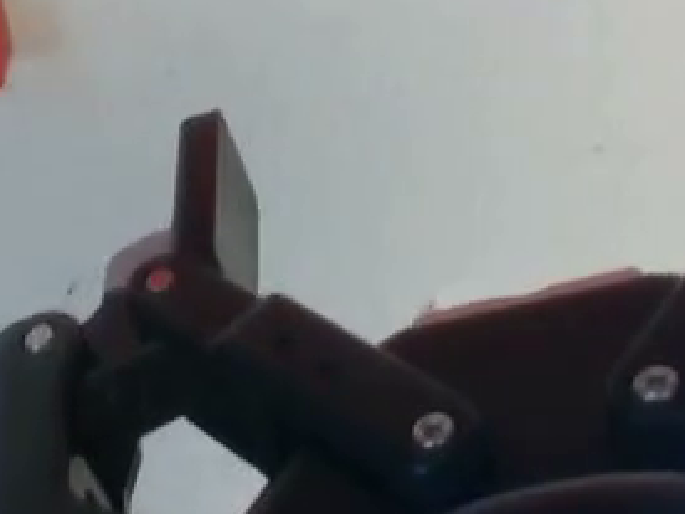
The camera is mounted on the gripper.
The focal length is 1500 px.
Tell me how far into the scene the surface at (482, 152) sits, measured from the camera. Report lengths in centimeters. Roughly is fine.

Roughly 60 centimeters.

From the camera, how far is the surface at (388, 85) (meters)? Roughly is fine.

Roughly 0.58 meters.

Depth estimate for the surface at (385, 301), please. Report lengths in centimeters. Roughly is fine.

Roughly 66 centimeters.

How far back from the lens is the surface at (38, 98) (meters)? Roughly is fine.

Roughly 0.57 meters.

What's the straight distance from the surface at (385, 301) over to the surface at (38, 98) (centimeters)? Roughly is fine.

Roughly 18 centimeters.

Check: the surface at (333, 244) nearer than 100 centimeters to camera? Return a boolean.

True

